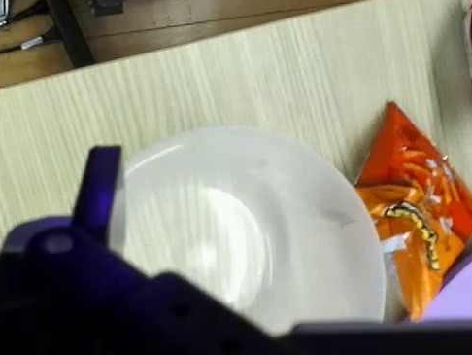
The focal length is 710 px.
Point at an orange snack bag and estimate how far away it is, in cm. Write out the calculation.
Position in the image: (423, 204)
Edge pixels: (384, 114), (448, 268)
Apparent size = sqrt((448 - 384)^2 + (268 - 114)^2) = 167 px
Real size ≈ 11.8 cm
Depth = focal length * real size / apparent size = 710 * 11.8 / 167 = 50.2 cm
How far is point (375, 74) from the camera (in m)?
0.528
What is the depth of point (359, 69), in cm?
52.5
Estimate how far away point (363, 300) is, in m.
0.444
